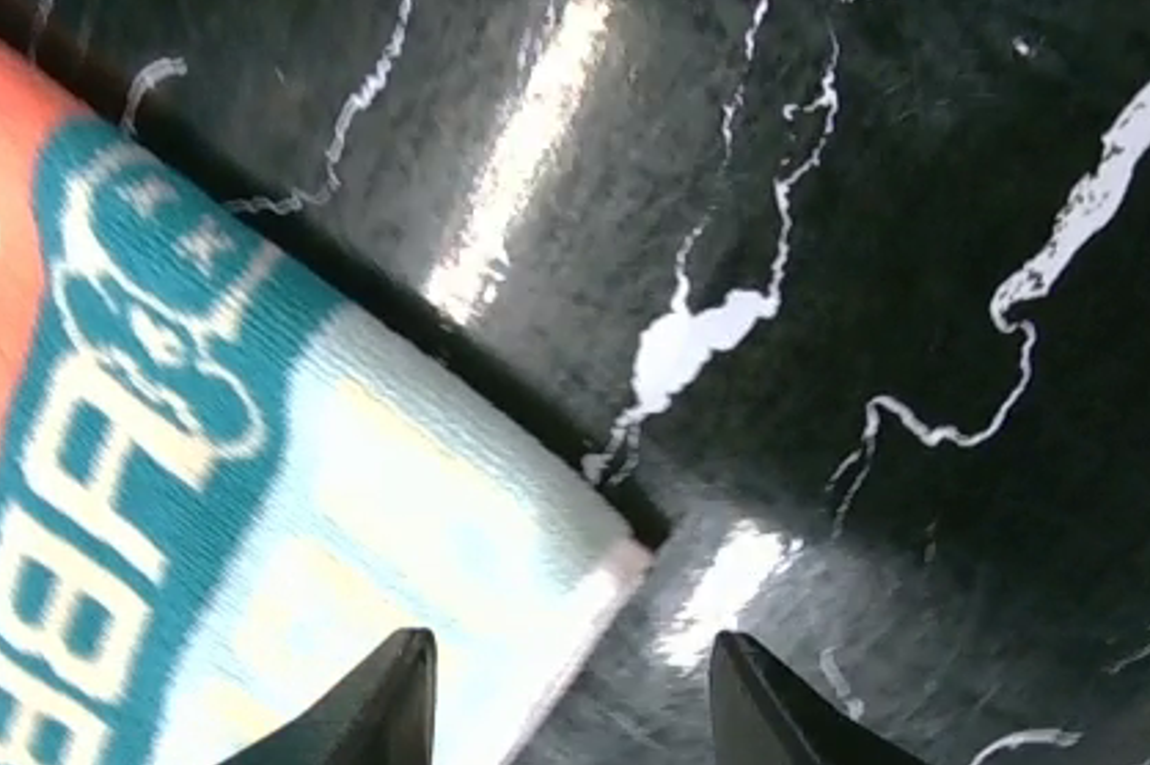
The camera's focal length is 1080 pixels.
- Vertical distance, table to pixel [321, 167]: 0.0 centimeters
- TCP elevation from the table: 4.3 centimeters
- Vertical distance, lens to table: 16.3 centimeters
